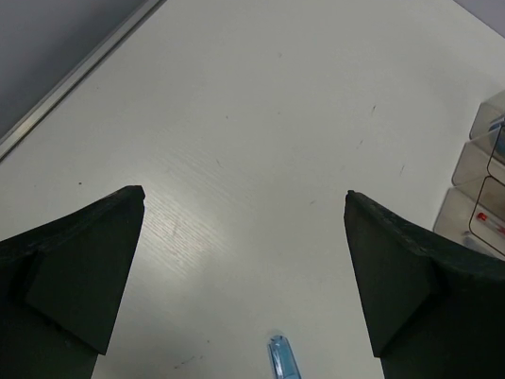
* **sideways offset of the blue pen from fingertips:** 3.0 centimetres to the right
